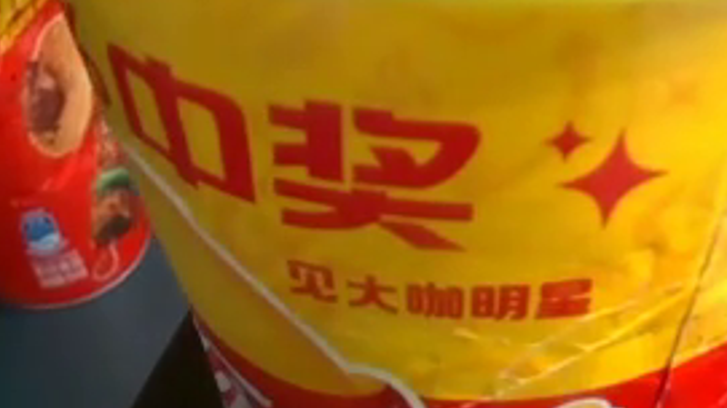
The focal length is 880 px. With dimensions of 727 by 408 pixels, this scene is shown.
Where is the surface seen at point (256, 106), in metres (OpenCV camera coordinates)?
(-0.006, -0.005, 0.050)

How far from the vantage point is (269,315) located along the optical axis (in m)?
0.063

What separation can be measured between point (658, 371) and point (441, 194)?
0.083 feet

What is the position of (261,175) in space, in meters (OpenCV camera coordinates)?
(-0.006, -0.002, 0.053)

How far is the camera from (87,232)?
301 millimetres

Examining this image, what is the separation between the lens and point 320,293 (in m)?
0.059

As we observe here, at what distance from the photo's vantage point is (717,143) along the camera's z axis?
0.049m

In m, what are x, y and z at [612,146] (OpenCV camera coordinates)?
(0.014, -0.003, 0.048)

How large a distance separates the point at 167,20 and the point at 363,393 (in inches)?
1.21

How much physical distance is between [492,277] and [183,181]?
0.021 meters

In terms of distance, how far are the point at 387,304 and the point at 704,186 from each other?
0.82 inches

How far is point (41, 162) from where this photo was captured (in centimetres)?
27.4

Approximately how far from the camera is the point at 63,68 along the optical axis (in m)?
0.268

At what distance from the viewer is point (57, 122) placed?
0.272m

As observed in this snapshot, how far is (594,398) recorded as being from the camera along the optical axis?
0.210 ft

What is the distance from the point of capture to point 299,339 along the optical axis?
63 mm
